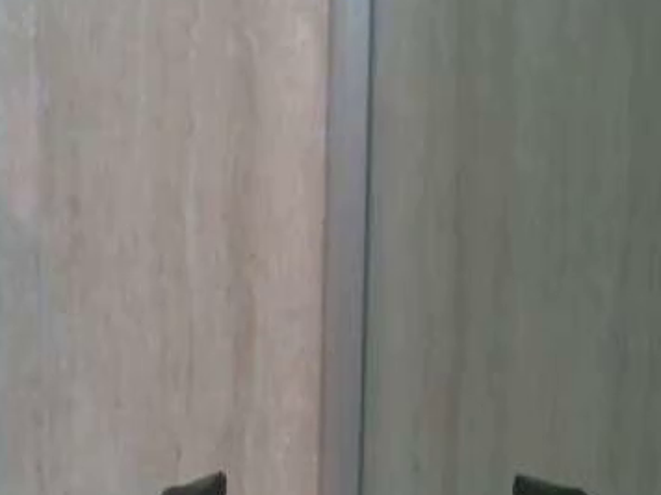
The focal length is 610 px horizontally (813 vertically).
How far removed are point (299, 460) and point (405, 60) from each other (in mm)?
296

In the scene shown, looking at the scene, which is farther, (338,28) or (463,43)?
(338,28)

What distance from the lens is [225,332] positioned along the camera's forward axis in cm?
54.8

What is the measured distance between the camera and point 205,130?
53.6 centimetres

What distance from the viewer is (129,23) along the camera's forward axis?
510 millimetres

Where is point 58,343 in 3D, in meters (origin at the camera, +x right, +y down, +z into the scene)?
(-0.222, 0.059, 0.496)

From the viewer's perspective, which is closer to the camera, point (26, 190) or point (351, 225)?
point (26, 190)

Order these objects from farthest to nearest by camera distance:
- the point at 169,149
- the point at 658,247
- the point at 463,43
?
the point at 169,149
the point at 463,43
the point at 658,247

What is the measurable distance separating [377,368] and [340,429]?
5.8cm

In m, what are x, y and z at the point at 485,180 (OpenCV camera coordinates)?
(0.110, -0.035, 0.427)

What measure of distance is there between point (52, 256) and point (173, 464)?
16.8cm

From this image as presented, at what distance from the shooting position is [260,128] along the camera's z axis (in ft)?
1.819

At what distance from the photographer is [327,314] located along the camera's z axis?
57.1cm

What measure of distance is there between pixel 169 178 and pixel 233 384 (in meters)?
0.149

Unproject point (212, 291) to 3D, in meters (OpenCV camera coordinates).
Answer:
(-0.104, 0.030, 0.543)

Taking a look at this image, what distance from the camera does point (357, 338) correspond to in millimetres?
559

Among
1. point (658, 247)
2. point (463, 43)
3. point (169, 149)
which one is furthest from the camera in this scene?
point (169, 149)

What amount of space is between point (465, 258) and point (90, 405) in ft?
1.057

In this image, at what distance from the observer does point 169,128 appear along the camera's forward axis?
52.5cm

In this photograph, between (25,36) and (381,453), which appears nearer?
(25,36)

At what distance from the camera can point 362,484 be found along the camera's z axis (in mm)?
559

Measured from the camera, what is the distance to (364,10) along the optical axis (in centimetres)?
55.5

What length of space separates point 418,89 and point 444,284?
0.421ft
